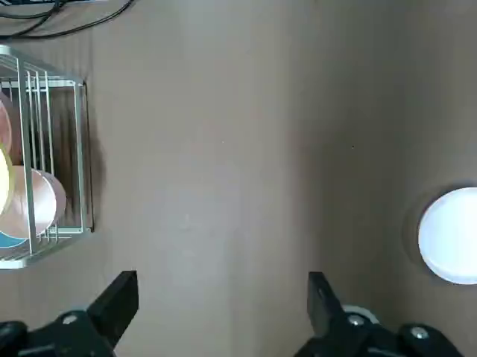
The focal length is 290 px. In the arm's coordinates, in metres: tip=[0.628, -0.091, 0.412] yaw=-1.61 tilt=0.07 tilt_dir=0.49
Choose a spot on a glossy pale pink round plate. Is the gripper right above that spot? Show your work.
Glossy pale pink round plate: pixel (48, 206)
Going straight down, the gripper lands at: (247, 195)
Offset right in the picture: about -0.315 m
Offset up in the picture: about -0.005 m
Picture right, in the arm's axes = (cos(yaw), sin(yaw)) = (cos(-1.61), sin(-1.61)) = (-0.039, -0.999)
Picture up, in the arm's axes = (-sin(yaw), cos(yaw)) = (0.999, -0.039)
Move = offset right * picture right + offset up * picture up = -0.315 * (-0.039, -0.999) + (-0.005) * (0.999, -0.039) = (0.007, 0.315) m
Target = tip + move = (0.628, -0.091) + (0.007, 0.315) = (0.635, 0.224) m
Length of the move = sqrt(0.007^2 + 0.315^2) = 0.315 m
Lined up (within 0.02 m)? 0.315 >= 0.02, so no
